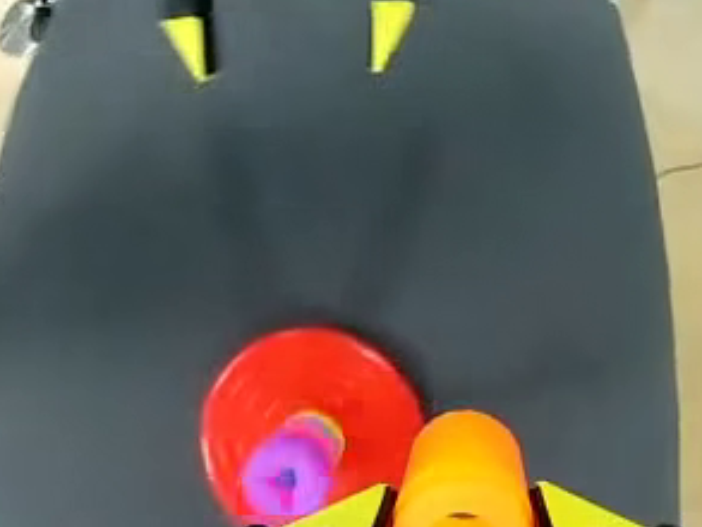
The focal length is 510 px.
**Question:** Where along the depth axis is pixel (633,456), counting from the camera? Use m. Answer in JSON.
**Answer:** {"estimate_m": 0.371}

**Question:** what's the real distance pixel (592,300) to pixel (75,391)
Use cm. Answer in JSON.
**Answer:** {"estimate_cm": 46.0}

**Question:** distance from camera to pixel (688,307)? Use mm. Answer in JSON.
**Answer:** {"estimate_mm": 1160}

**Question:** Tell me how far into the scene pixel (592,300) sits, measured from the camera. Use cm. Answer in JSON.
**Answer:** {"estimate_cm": 40.6}

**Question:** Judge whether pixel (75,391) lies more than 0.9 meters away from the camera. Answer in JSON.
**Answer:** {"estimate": false}

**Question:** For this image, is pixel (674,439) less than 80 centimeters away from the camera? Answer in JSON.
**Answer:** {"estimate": true}

